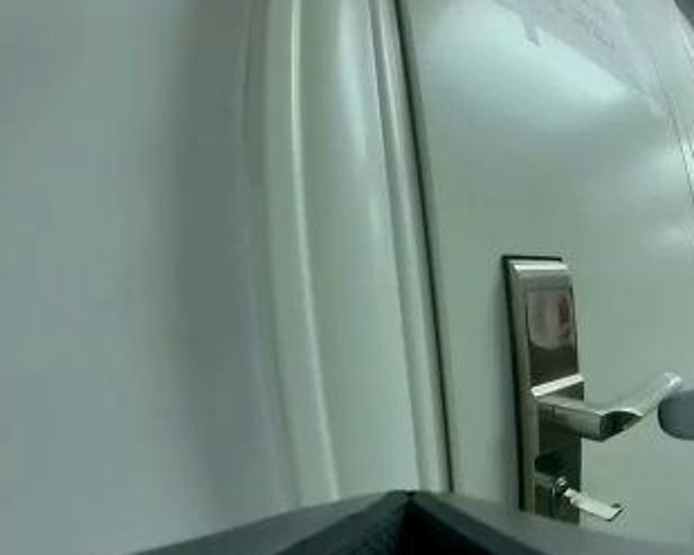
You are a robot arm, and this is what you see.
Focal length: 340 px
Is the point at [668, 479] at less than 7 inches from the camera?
no
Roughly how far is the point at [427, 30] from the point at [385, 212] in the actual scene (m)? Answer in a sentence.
The Euclidean distance from the point at [427, 30] to the point at [385, 212] measures 0.169 meters.
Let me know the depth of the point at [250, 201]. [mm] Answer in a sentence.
The distance between the lens and the point at [250, 201] is 178 millimeters.
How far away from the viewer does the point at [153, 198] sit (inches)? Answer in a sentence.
Relative to the camera, the point at [153, 198] sits at a depth of 6.7 inches.
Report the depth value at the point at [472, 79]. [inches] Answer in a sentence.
The depth of the point at [472, 79] is 9.8 inches.
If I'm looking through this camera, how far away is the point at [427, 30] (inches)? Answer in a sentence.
The point at [427, 30] has a depth from the camera of 9.6 inches.
